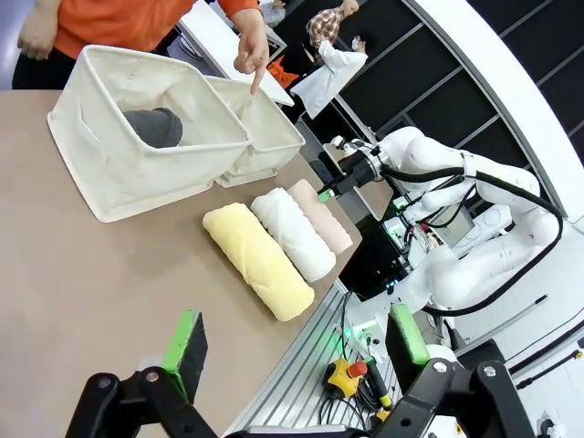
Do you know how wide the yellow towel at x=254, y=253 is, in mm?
77 mm
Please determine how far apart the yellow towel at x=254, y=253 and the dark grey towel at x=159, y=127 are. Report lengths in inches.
10.3 in
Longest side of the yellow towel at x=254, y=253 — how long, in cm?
21.2 cm
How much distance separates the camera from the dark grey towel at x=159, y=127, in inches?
19.7 in
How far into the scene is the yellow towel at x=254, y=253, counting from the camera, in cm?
52.7 cm
